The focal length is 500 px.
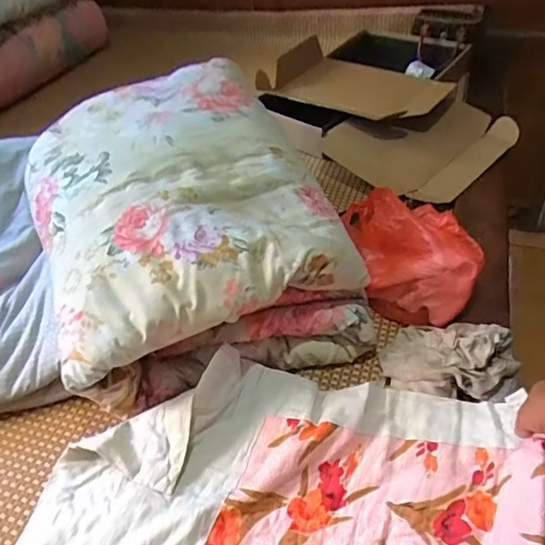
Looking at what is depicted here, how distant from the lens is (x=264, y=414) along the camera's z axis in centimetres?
73.0

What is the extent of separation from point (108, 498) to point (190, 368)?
7.80 inches

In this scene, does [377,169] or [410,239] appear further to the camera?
[377,169]

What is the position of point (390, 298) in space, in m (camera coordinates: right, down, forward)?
(0.194, 0.042, 0.832)

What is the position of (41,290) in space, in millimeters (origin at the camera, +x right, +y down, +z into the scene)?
(-363, 28, 791)

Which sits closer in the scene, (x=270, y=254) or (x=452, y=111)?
(x=270, y=254)

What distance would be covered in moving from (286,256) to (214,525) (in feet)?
1.13

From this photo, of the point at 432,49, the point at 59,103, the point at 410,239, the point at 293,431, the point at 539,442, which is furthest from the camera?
the point at 59,103

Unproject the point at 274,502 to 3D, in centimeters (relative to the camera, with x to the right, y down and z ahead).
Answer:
(0.3, 29.0, 63.6)

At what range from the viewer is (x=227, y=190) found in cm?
75.4

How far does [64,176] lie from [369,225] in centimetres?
50.9

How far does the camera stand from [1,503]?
2.204 feet

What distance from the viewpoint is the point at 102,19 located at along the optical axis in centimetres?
173.7

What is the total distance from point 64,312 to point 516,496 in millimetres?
600

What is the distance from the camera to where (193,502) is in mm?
631

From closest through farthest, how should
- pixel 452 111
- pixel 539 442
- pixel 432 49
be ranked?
pixel 539 442 → pixel 452 111 → pixel 432 49

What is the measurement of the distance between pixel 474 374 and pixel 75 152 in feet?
2.27

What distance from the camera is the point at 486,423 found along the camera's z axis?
0.66 metres

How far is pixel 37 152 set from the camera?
884 millimetres

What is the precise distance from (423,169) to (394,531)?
2.901 feet

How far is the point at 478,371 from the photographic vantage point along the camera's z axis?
696 mm

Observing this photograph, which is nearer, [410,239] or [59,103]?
[410,239]

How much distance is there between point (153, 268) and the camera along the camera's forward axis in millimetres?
656
